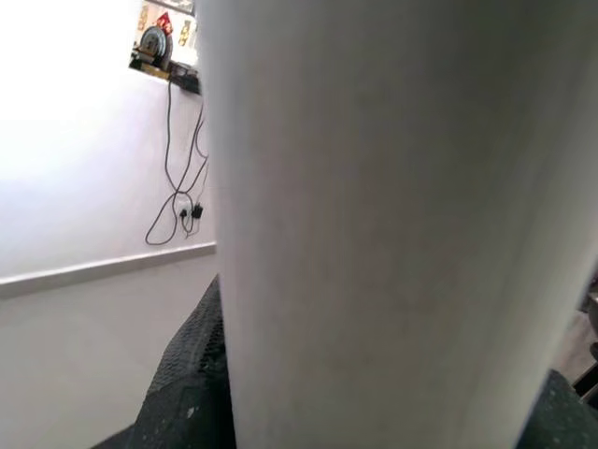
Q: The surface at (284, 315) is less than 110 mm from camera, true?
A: Yep
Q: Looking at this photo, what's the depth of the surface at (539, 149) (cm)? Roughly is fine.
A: Roughly 5 cm
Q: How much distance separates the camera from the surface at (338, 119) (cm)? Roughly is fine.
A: Roughly 5 cm
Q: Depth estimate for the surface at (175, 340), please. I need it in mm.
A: Roughly 70 mm
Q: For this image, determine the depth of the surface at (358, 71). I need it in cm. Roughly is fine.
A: Roughly 4 cm
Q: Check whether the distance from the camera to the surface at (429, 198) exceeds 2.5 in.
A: Nope
